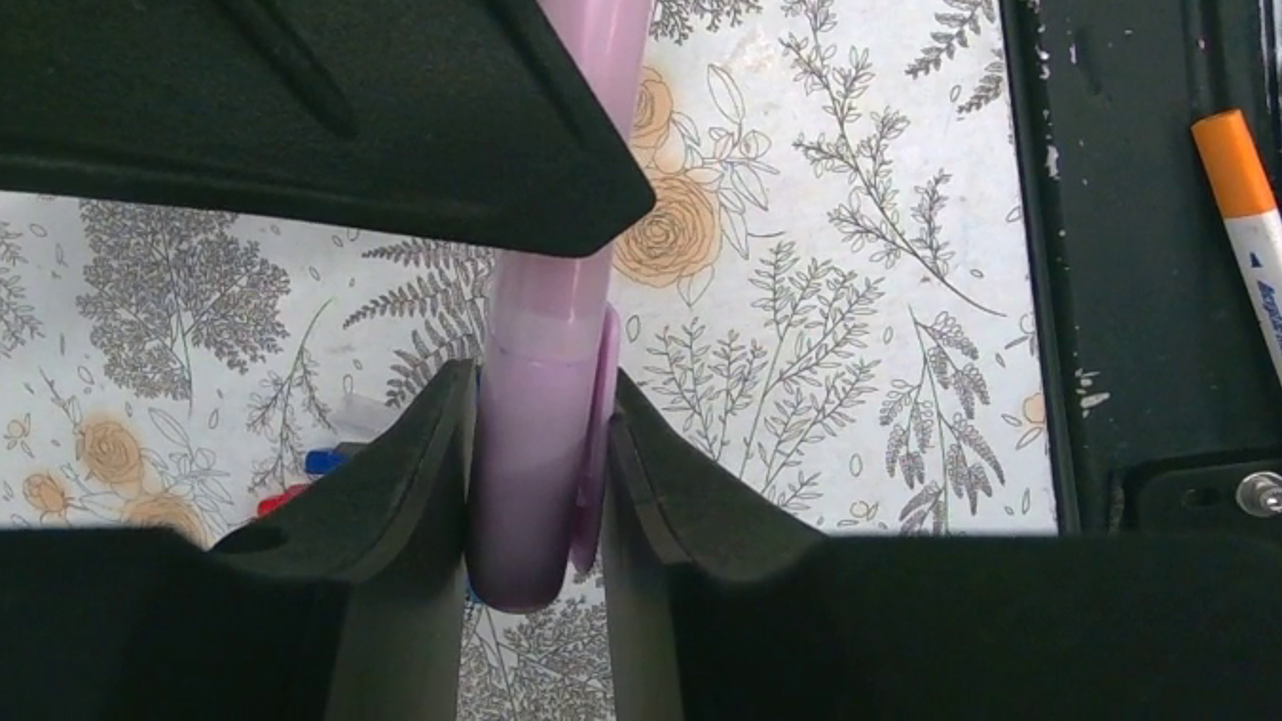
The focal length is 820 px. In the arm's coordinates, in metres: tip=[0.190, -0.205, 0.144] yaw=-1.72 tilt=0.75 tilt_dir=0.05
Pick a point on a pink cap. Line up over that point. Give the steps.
Pink cap: pixel (530, 458)
Where the gripper would land: (537, 376)
Error right in the image ≈ 0.007 m
Error up in the image ≈ 0.001 m
Image right, in the arm's axes = (cos(yaw), sin(yaw)) = (cos(-1.72), sin(-1.72)) = (-0.149, -0.989)
Image up, in the arm's axes = (-sin(yaw), cos(yaw)) = (0.989, -0.149)
Move = error right · image right + error up · image up = 0.007 · (-0.149, -0.989) + 0.001 · (0.989, -0.149) = (0.000, -0.007) m
New position = tip + move = (0.190, -0.205) + (0.000, -0.007) = (0.190, -0.212) m
Length of the move = √(0.000² + (-0.007)²) = 0.007 m
Lined up before the move (within 0.02 m)? 0.007 < 0.02, so yes
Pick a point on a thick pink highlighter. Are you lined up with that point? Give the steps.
Thick pink highlighter: pixel (588, 38)
Where the gripper would land: (537, 376)
Error right in the image ≈ 0.015 m
Error up in the image ≈ 0.054 m
Image right, in the arm's axes = (cos(yaw), sin(yaw)) = (cos(-1.72), sin(-1.72)) = (-0.149, -0.989)
Image up, in the arm's axes = (-sin(yaw), cos(yaw)) = (0.989, -0.149)
Move = error right · image right + error up · image up = 0.015 · (-0.149, -0.989) + 0.054 · (0.989, -0.149) = (0.051, -0.023) m
New position = tip + move = (0.190, -0.205) + (0.051, -0.023) = (0.241, -0.228) m
Length of the move = √(0.051² + (-0.023)²) = 0.056 m
Lined up (within 0.02 m)? 0.056 ≥ 0.02, so no
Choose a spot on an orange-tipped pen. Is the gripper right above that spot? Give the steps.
Orange-tipped pen: pixel (1269, 304)
Where the gripper would land: (537, 376)
Error right in the image ≈ 0.196 m
Error up in the image ≈ -0.001 m
Image right, in the arm's axes = (cos(yaw), sin(yaw)) = (cos(-1.72), sin(-1.72)) = (-0.149, -0.989)
Image up, in the arm's axes = (-sin(yaw), cos(yaw)) = (0.989, -0.149)
Move = error right · image right + error up · image up = 0.196 · (-0.149, -0.989) + (-0.001) · (0.989, -0.149) = (-0.030, -0.194) m
New position = tip + move = (0.190, -0.205) + (-0.030, -0.194) = (0.160, -0.399) m
Length of the move = √((-0.030)² + (-0.194)²) = 0.196 m
Lined up (within 0.02 m)? 0.196 ≥ 0.02, so no
